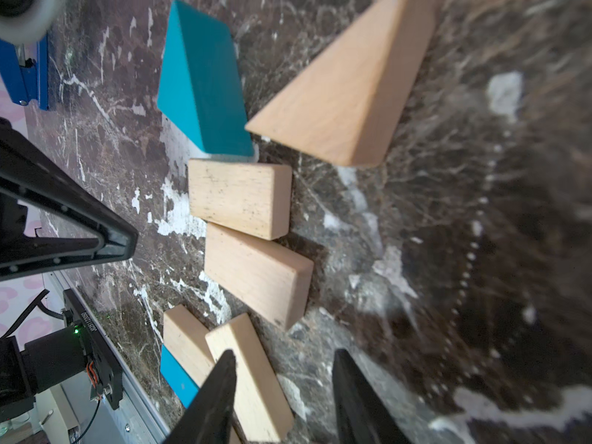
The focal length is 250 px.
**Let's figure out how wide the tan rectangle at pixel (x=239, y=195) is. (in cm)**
Something like 2.8 centimetres.

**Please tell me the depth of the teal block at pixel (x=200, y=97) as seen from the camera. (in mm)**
Approximately 101 millimetres.

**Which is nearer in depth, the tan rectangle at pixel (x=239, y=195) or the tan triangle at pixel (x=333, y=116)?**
That would be the tan triangle.

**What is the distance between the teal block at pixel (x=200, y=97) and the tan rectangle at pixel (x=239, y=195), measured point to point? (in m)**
Straight line: 0.040 metres.

